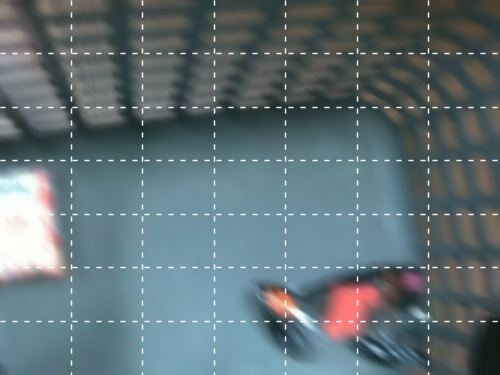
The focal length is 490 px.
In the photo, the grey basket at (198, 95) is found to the left of the gripper.
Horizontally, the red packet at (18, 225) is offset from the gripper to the left.
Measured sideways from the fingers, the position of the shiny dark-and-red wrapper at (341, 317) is 8.8 centimeters to the right.
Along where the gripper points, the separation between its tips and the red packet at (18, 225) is 20.2 centimeters.
